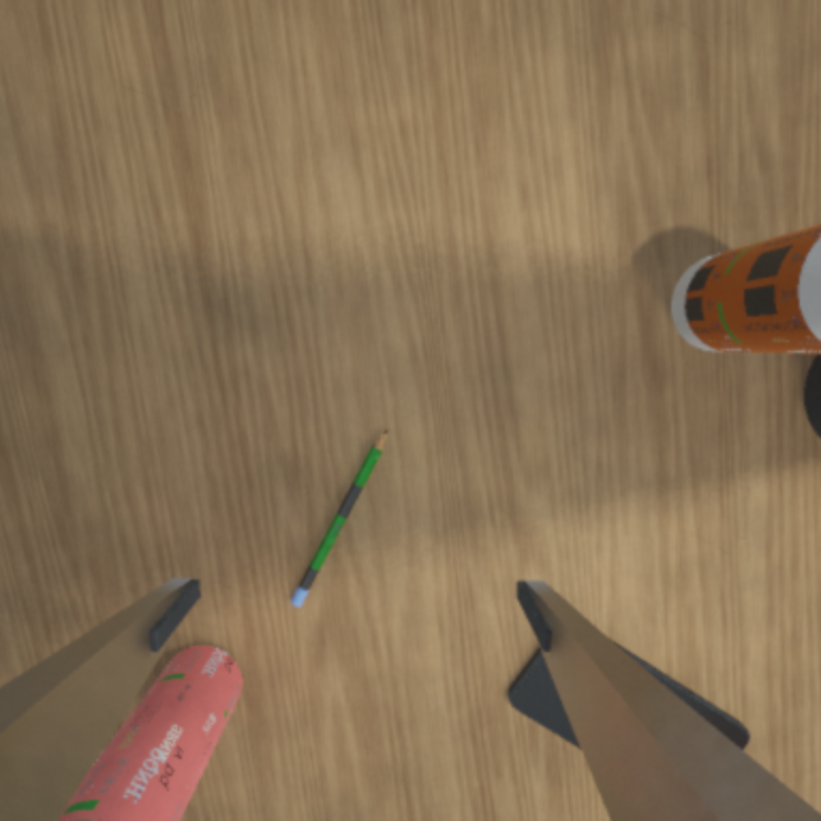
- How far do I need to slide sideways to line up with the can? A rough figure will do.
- 11 cm to the left
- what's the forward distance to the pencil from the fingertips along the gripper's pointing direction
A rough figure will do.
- ~15 cm
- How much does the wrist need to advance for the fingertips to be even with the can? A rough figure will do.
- ~8 cm
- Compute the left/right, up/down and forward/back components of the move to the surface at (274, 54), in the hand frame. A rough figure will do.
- 6 cm to the left, 26 cm up, 16 cm forward
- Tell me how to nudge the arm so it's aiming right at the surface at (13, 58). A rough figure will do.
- 21 cm to the left, 25 cm up
